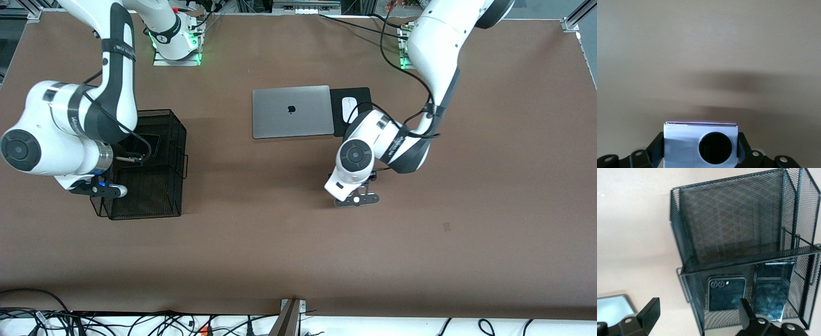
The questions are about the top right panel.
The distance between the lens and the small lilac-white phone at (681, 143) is 13.0 centimeters.
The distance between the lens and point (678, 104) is 24.7 centimeters.
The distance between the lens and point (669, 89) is 24.3 centimeters.
